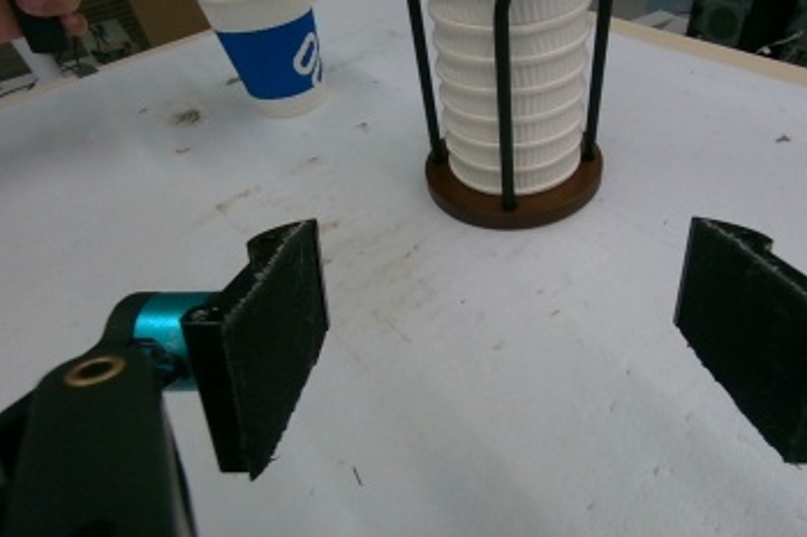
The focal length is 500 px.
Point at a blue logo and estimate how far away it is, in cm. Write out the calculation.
Location: (274, 54)
Edges: (235, 69), (318, 48)
Size in pixels = sqrt((318 - 235)^2 + (69 - 48)^2) = 86 px
Real size ≈ 6.2 cm
Depth = focal length * real size / size in pixels = 500 * 6.2 / 86 = 36.0 cm
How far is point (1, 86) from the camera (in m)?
1.947
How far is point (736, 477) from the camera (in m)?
0.177
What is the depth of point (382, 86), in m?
0.419
